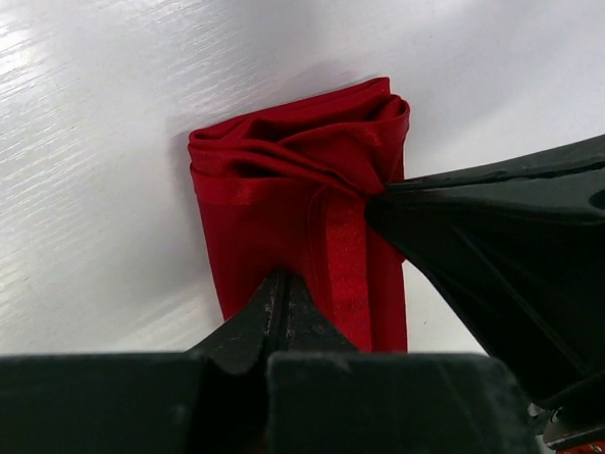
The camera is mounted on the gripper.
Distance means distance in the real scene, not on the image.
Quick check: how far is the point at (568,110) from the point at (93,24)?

9.0 inches

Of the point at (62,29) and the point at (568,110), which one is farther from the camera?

The point at (568,110)

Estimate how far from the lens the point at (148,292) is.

5.9 inches

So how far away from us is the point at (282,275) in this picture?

5.4 inches

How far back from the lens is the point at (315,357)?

1.3 inches

